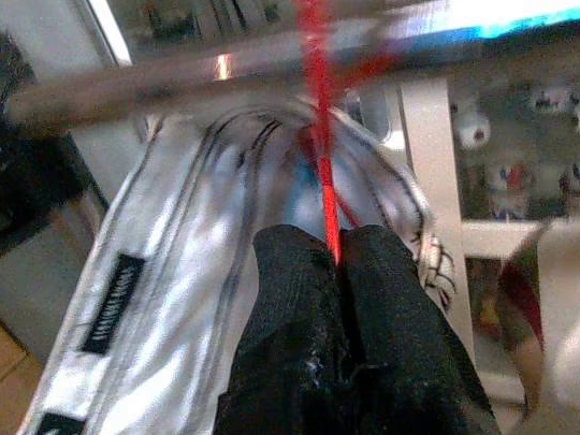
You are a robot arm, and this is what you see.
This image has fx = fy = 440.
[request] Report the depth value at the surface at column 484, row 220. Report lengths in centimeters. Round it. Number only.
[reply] 67
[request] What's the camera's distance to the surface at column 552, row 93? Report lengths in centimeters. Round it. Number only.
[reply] 58
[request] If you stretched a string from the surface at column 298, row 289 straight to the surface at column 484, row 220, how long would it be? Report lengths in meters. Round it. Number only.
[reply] 0.67
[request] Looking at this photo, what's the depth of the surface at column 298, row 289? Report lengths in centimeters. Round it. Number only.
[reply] 7
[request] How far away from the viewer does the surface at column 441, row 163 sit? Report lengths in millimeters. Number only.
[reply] 605
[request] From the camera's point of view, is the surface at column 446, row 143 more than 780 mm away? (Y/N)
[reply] N.
